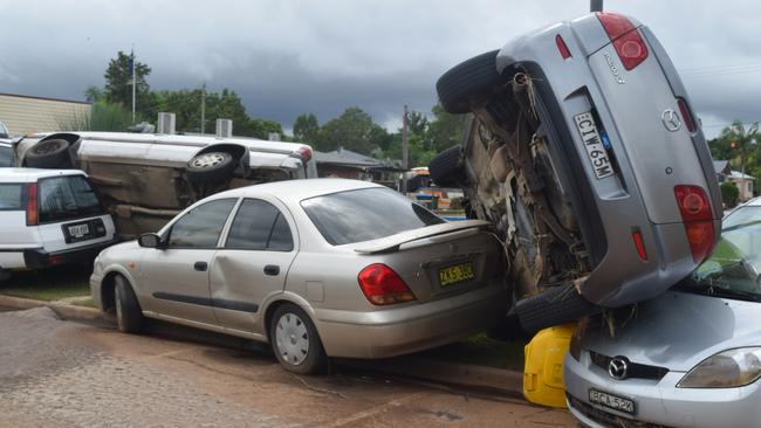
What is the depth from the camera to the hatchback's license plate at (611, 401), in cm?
382.4
